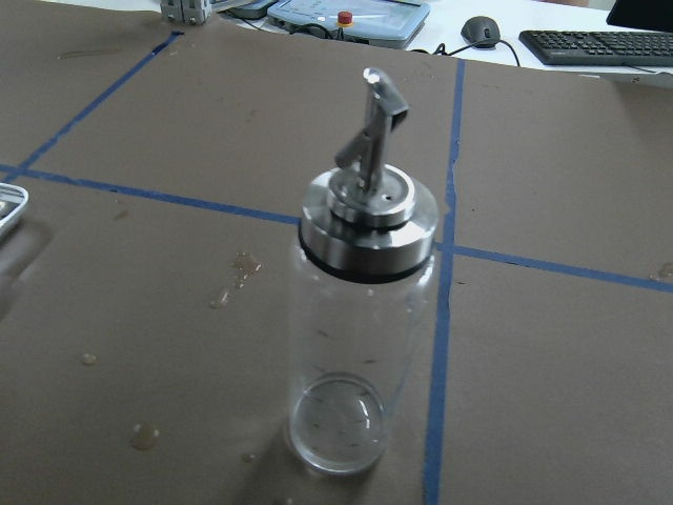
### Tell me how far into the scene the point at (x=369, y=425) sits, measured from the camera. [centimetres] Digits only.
24.3

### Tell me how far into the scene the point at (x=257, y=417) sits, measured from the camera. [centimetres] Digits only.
29.0

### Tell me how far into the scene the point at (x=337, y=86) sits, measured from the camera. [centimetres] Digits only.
60.2

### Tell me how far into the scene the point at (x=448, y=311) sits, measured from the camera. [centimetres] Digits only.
35.7

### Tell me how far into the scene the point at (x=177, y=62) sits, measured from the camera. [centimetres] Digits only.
62.2

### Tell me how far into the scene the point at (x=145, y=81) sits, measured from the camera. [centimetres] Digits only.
58.2

